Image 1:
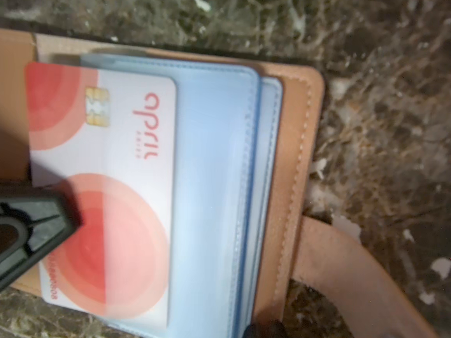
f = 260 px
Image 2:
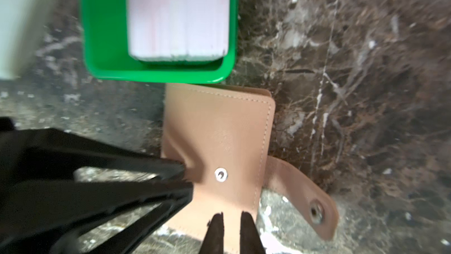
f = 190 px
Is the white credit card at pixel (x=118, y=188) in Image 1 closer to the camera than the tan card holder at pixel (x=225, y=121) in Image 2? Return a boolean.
true
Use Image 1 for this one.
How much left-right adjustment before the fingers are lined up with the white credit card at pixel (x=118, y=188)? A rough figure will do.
left: 2 inches
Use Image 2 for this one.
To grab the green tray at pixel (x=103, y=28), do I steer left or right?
left
